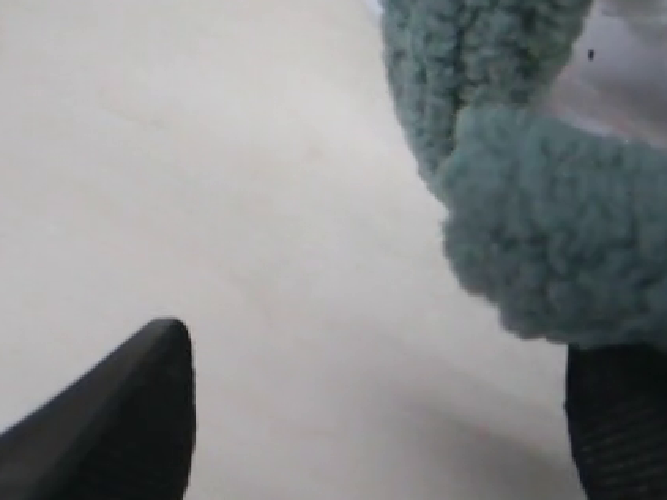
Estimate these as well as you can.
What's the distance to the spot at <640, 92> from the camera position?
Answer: 171 mm.
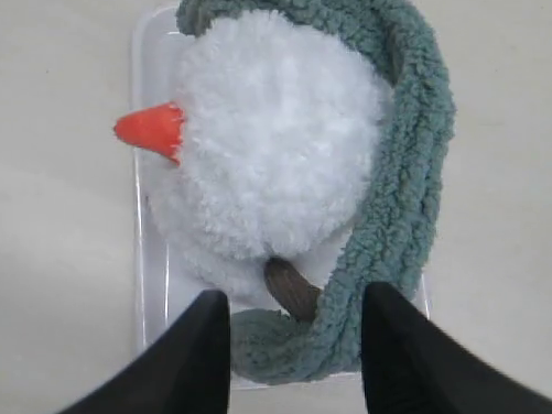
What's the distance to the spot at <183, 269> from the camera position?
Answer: 363 mm.
